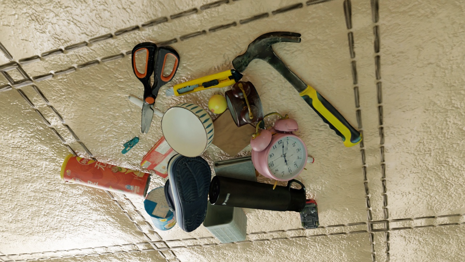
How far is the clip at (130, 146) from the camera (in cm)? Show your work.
Edges: (121, 152), (138, 137)
True size parallel to the image plane: about 5.5 cm
Size in pixels = sqrt((138 - 121)^2 + (152 - 137)^2) = 23 px
Focal length: about 330 px
Depth = focal length * true size / size in pixels = 330 * 5.5 / 23 = 78.9 cm
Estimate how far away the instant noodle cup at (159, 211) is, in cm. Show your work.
Edges: (151, 190), (166, 230)
True size parallel to the image plane: about 12.1 cm
Size in pixels = sqrt((166 - 151)^2 + (230 - 190)^2) = 43 px
Depth = focal length * true size / size in pixels = 330 * 12.1 / 43 = 92.9 cm
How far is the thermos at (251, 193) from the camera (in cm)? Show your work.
Edges: (208, 190), (305, 196)
True size parallel to the image plane: about 23.8 cm
Size in pixels = sqrt((305 - 208)^2 + (196 - 190)^2) = 97 px
Depth = focal length * true size / size in pixels = 330 * 23.8 / 97 = 81.0 cm
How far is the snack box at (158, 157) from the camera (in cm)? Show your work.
Edges: (163, 136), (146, 169)
True size parallel to the image plane: about 9.1 cm
Size in pixels = sqrt((163 - 146)^2 + (169 - 136)^2) = 37 px
Depth = focal length * true size / size in pixels = 330 * 9.1 / 37 = 81.2 cm
